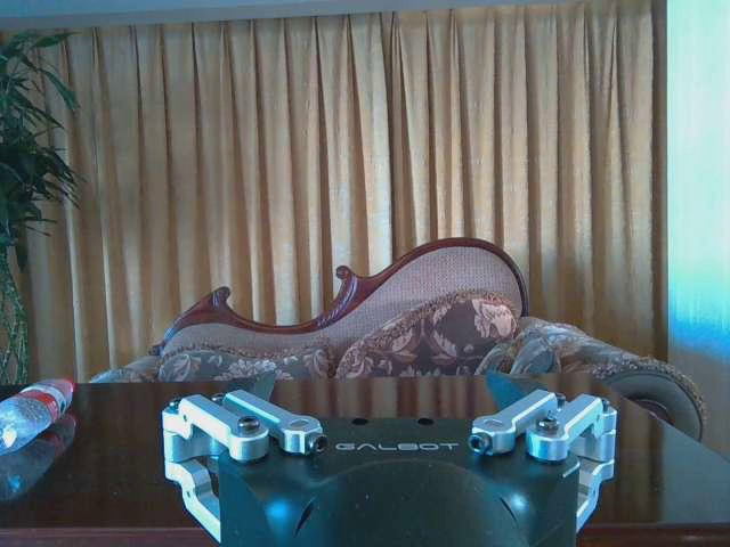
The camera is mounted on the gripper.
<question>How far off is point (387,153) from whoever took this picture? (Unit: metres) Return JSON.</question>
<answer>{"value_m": 2.48}</answer>
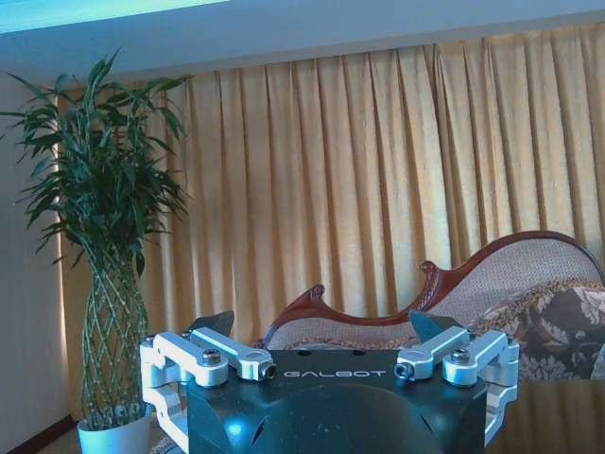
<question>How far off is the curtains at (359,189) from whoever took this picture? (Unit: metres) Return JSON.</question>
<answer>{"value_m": 2.44}</answer>
